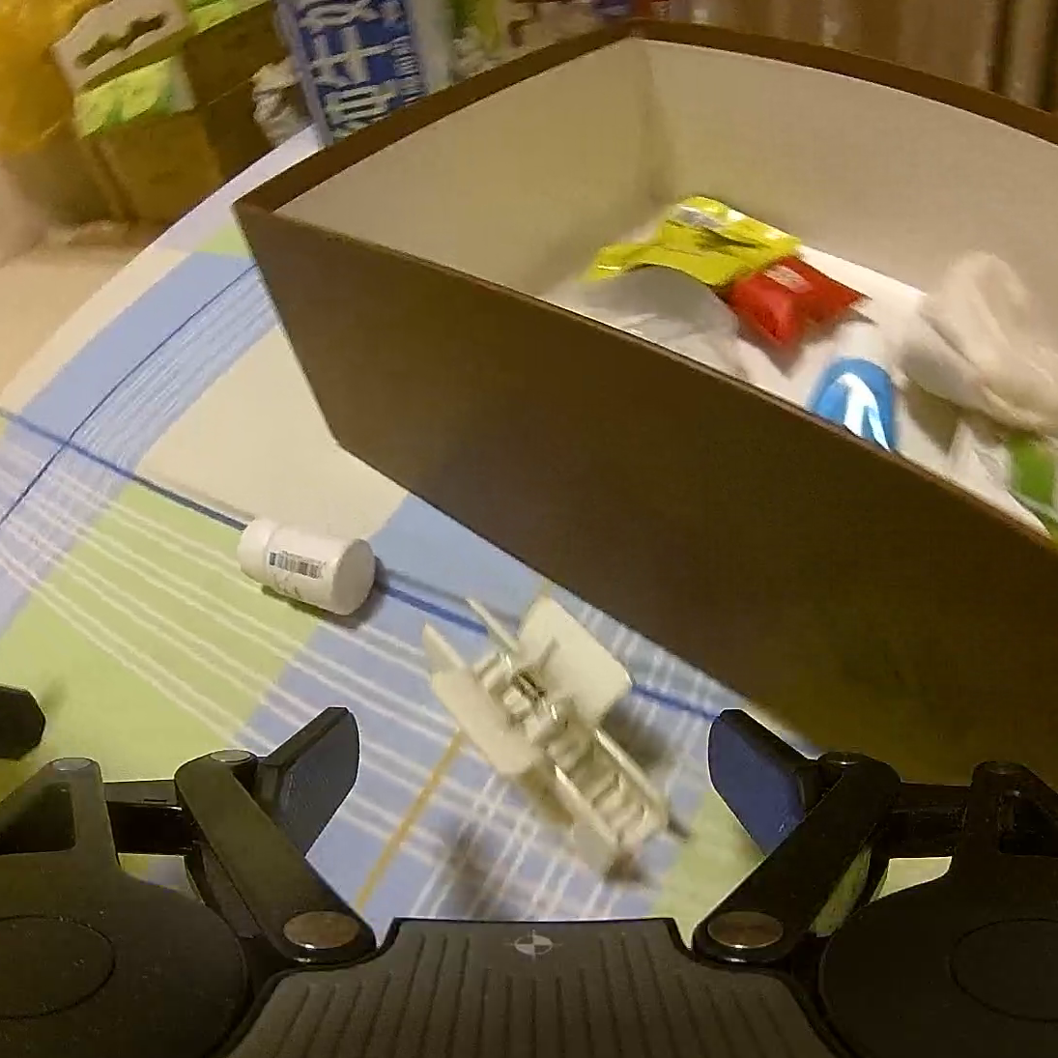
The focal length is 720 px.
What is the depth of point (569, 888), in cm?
18.8
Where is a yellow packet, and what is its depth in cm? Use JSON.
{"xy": [714, 243], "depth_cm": 32.5}
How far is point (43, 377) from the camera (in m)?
0.387
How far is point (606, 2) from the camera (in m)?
0.385
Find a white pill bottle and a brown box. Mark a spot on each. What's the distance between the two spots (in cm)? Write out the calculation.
White pill bottle: pixel (322, 571), depth ~ 23.8 cm
Brown box: pixel (848, 588), depth ~ 13.9 cm
Gap in the image plane ~ 13.6 cm
Depth gap = 23.8 - 13.9 = 9.9 cm
Distance = sqrt(gap in the image plane**2 + depth gap**2) = sqrt(13.6**2 + 9.9**2) = 16.8 cm
